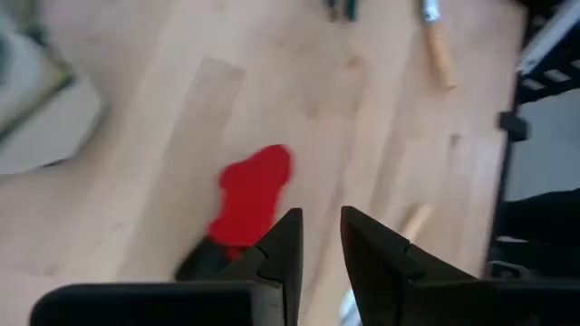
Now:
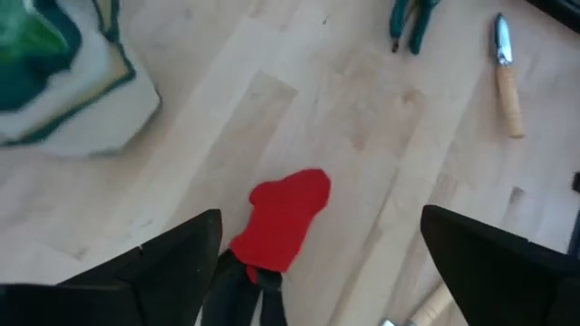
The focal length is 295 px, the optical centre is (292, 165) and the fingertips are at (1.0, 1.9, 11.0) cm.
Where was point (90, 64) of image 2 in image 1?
[21, 72]
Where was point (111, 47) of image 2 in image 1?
[40, 50]
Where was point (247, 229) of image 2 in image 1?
[222, 212]
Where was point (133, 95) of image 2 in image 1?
[75, 99]
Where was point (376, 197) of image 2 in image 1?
[336, 162]
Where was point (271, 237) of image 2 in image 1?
[246, 215]
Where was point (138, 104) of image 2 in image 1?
[81, 108]
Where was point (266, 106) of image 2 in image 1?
[217, 91]
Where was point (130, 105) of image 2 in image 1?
[73, 110]
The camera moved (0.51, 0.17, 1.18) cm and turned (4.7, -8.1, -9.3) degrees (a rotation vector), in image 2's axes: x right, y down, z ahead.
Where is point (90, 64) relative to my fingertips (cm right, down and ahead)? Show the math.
In image 1: (21, 72)
Lens distortion: small
With the camera's turn undone = (21, 72) rotated by (-4.7, 8.1, 9.3) degrees = (108, 72)
Shift in x = 108 - 90 = 18 px
Pixels from centre = 108 - 292 = -184 px
Depth = (focal length * move right - pixels from centre * move ahead) / shift = (295 * 0.51 - (-184) * 1.18) / 18 = (150.45 - (-217.12)) / 18 = 367.57 / 18 = 20.4 cm
Right of the camera: about -14.2 cm
Down from the camera: about -7.1 cm
From the fingertips = (right, down, depth) - fingertips = (-14.2, -7.1, 20.4) - (1.0, 1.9, 11.0) = (-15.2, -9.0, 9.4) cm
Is that point where the fingertips would close? no
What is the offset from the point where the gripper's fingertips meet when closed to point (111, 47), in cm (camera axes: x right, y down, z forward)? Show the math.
In image 1: (40, 50)
Lens distortion: small
With the camera's turn undone = (40, 50) rotated by (-4.7, 8.1, 9.3) degrees = (127, 55)
Shift in x = 127 - 111 = 16 px
Pixels from centre = 127 - 292 = -165 px
Depth = (focal length * move right - pixels from centre * move ahead) / shift = (295 * 0.51 - (-165) * 1.18) / 16 = (150.45 - (-194.7)) / 16 = 345.15 / 16 = 21.6 cm
Right of the camera: about -13.5 cm
Down from the camera: about -8.8 cm
From the fingertips = (right, down, depth) - fingertips = (-13.5, -8.8, 21.6) - (1.0, 1.9, 11.0) = (-14.5, -10.7, 10.6) cm
Is that point where the fingertips would close? no
